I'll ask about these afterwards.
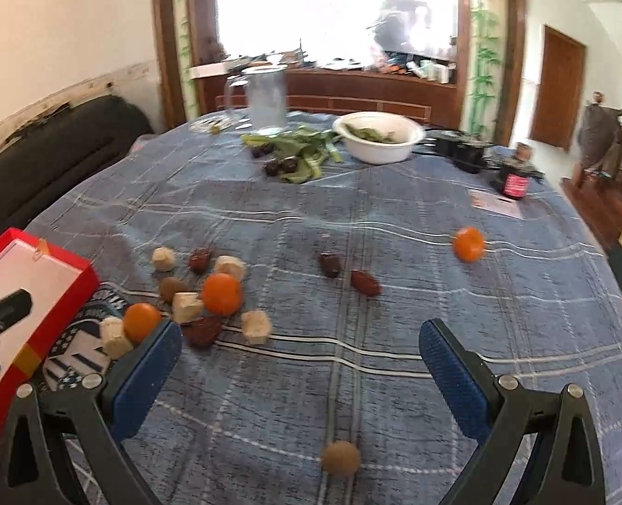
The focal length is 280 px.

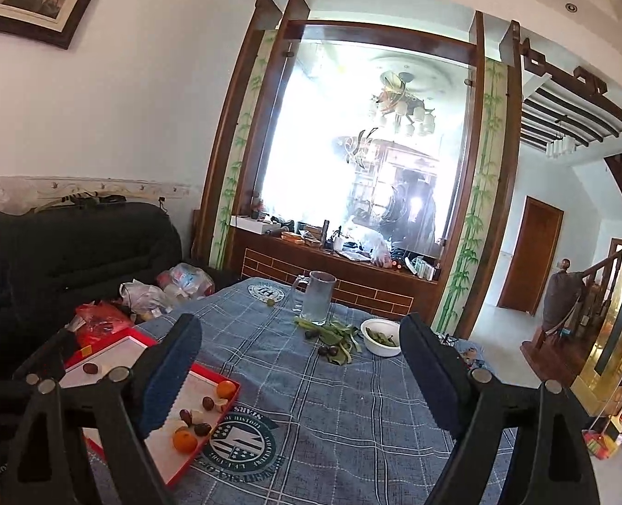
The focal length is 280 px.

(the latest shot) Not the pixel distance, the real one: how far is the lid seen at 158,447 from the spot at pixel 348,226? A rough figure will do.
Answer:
About 1.44 meters
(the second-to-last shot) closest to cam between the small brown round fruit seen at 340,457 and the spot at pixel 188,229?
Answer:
The small brown round fruit seen at 340,457
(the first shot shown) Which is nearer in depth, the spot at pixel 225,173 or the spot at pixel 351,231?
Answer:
The spot at pixel 351,231
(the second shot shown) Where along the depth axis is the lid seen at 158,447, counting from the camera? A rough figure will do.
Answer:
About 0.27 meters
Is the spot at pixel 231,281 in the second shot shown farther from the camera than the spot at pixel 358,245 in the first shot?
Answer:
Yes
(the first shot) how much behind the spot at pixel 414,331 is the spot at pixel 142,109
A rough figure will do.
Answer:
About 1.13 meters
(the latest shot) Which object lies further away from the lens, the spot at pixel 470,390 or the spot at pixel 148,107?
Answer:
The spot at pixel 148,107
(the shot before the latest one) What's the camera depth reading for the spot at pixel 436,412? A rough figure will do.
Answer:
About 0.15 meters
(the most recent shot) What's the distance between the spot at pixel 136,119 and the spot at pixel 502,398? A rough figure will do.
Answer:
About 1.67 meters
